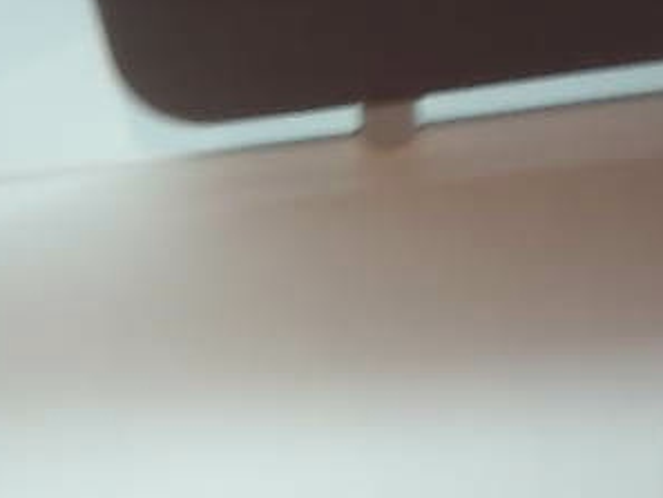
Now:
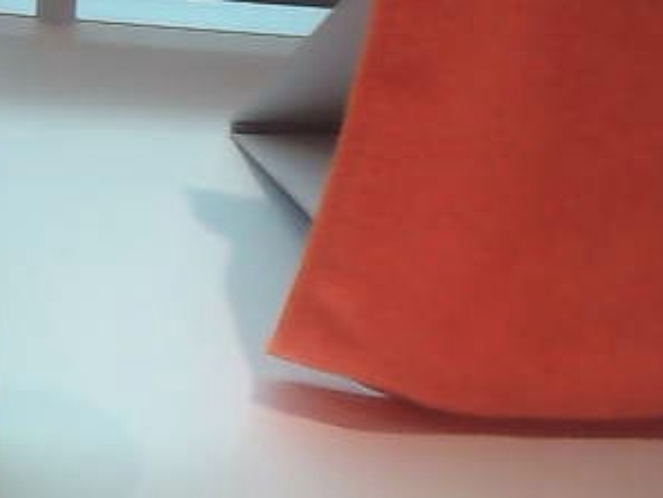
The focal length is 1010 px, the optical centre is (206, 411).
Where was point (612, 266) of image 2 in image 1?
out of view
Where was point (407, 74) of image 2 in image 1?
out of view
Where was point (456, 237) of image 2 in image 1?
out of view
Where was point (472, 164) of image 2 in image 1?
out of view
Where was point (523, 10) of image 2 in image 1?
out of view
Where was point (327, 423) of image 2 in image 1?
out of view
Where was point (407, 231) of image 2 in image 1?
out of view
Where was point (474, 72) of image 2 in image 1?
out of view
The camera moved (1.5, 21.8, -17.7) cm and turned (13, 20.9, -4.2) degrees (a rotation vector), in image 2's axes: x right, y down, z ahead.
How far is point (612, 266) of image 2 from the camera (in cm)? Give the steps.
In image 1: out of view, so can't triangulate
Estimated depth ≈ 30.6 cm
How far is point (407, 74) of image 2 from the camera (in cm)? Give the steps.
In image 1: out of view, so can't triangulate
Estimated depth ≈ 25.7 cm
